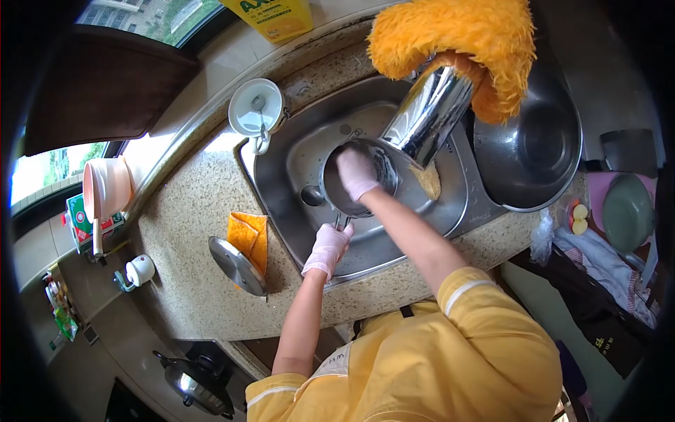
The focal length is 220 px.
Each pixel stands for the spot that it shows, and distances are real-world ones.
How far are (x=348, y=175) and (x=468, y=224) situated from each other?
27.8cm

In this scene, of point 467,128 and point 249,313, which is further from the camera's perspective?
point 249,313

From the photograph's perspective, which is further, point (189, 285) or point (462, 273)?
point (189, 285)

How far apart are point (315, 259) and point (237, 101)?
327 mm

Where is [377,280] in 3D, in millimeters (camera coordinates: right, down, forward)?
(75, 135, 447)

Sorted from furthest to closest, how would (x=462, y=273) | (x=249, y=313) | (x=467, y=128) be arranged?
1. (x=249, y=313)
2. (x=467, y=128)
3. (x=462, y=273)

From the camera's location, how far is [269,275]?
48.1 cm

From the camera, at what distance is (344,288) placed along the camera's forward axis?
465 millimetres

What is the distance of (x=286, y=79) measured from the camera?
1.129 feet

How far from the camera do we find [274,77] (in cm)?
31.8

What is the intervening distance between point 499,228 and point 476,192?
104 mm

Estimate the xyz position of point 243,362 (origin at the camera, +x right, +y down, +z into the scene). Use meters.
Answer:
(-0.392, 0.576, 0.651)

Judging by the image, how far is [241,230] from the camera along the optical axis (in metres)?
0.44

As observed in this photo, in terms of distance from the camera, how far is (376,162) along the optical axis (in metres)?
0.55

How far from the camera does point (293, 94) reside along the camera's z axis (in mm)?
352

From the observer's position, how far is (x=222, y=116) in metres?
0.35

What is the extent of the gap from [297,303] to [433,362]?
26.0 cm

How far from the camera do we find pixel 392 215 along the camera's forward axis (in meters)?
0.37

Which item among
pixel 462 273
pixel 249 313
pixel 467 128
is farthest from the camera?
pixel 249 313

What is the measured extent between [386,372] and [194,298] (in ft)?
2.20

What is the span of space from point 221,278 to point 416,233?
0.51 meters

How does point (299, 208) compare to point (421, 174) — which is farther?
point (299, 208)

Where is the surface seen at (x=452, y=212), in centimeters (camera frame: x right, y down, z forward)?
(24.9, -1.1, 44.0)
